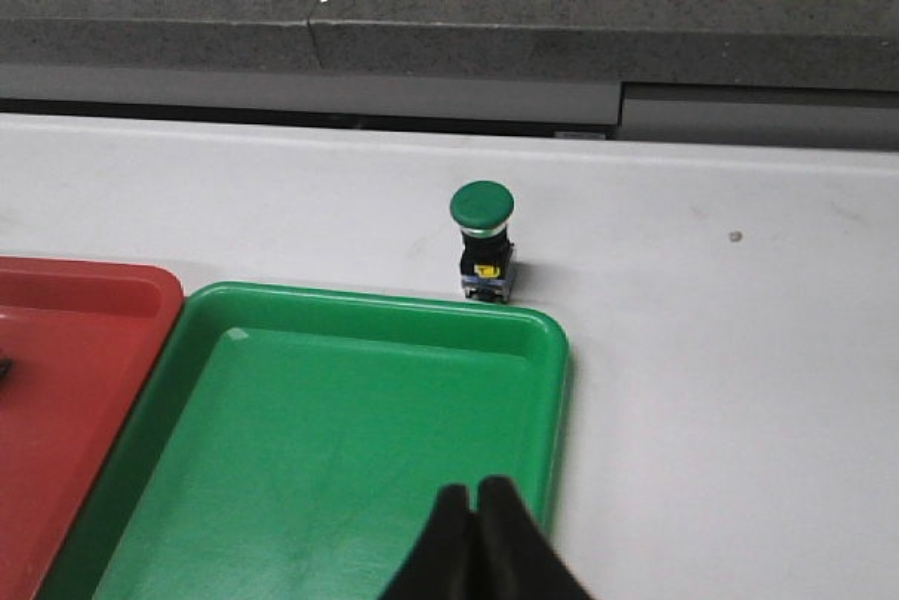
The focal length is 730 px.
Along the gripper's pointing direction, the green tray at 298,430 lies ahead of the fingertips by 29cm.
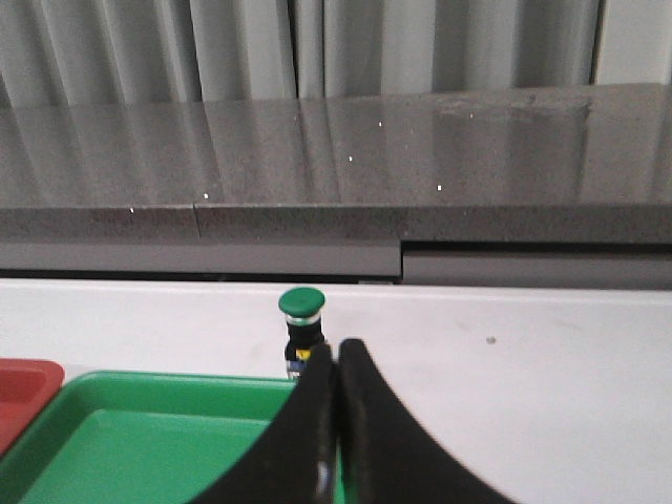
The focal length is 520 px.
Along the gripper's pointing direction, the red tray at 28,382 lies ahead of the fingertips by 27cm.
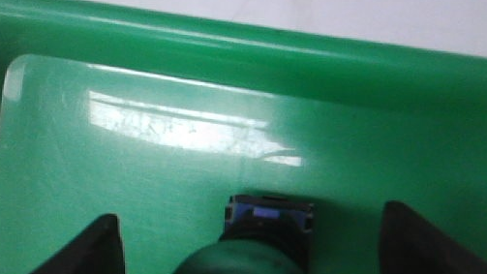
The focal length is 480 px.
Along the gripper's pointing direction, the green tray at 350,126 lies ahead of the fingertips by 7cm.
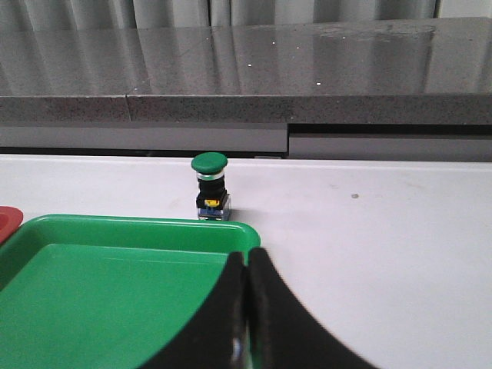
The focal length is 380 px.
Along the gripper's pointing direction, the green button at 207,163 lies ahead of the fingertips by 27cm.
